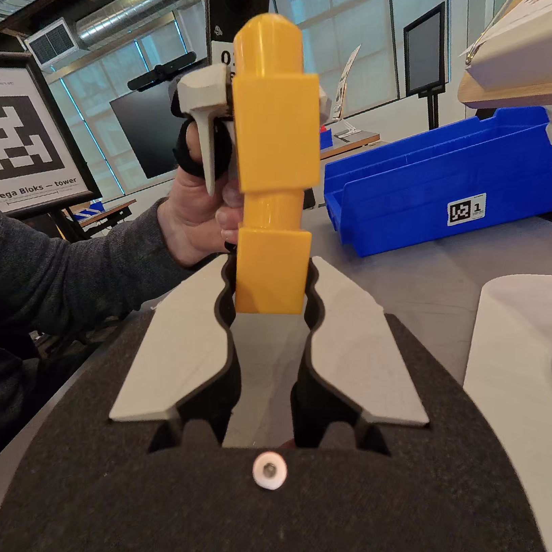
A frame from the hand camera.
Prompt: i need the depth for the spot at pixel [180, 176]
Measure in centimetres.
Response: 22.0 cm

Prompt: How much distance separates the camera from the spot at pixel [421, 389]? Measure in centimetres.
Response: 6.8 cm

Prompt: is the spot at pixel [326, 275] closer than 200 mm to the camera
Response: yes

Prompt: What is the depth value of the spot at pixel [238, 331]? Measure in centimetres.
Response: 30.4 cm

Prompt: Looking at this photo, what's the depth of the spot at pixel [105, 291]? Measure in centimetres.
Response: 33.1 cm

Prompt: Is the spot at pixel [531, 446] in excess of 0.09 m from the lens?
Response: yes

